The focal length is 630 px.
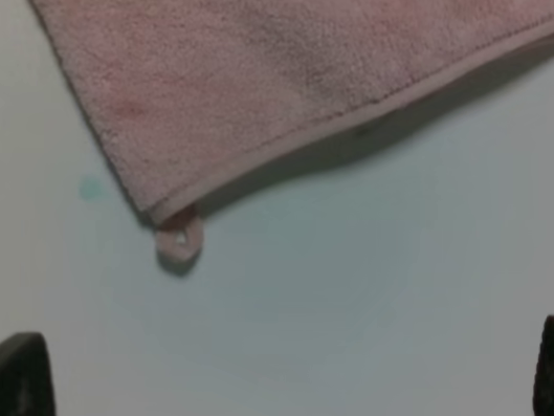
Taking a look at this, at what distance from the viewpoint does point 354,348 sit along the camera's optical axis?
27.2cm

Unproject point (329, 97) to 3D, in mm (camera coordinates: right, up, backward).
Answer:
(19, 41, -235)

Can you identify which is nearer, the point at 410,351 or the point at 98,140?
the point at 98,140

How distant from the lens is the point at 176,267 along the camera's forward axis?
246 millimetres

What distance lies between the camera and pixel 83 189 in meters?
0.233

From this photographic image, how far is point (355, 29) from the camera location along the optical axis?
0.235 meters

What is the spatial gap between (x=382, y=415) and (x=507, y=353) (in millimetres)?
68

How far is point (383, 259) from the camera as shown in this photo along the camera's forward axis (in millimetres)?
273

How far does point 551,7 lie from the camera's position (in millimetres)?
269

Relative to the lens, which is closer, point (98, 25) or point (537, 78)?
point (98, 25)

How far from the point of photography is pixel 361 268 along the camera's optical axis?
0.270 metres

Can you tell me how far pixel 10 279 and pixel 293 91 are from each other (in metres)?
0.123

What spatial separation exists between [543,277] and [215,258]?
0.520 ft

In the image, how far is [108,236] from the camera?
0.237m

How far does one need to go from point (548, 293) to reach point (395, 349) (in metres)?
0.083

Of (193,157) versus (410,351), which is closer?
(193,157)

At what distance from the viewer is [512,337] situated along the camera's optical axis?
0.297 m

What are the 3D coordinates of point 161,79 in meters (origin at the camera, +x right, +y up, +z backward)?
(-0.042, 0.047, -0.229)

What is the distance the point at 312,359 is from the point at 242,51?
0.129 metres

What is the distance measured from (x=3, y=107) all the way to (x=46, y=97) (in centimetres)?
1.5

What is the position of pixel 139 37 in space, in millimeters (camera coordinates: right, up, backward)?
(-49, 61, -226)
